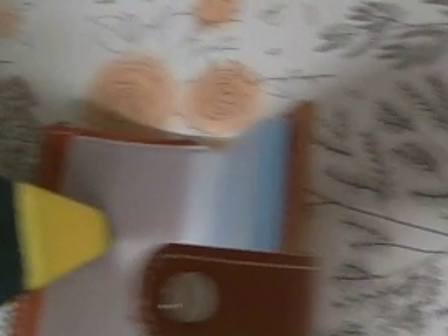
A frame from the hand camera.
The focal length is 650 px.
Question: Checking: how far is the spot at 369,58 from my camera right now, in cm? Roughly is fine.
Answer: Looking through the camera, the spot at 369,58 is about 23 cm away.

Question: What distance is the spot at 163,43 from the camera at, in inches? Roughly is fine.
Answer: The z-distance from the camera to the spot at 163,43 is 10 in.

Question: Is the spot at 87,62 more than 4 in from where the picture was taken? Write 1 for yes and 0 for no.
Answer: 1

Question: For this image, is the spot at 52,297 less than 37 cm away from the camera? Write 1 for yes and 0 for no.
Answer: 1

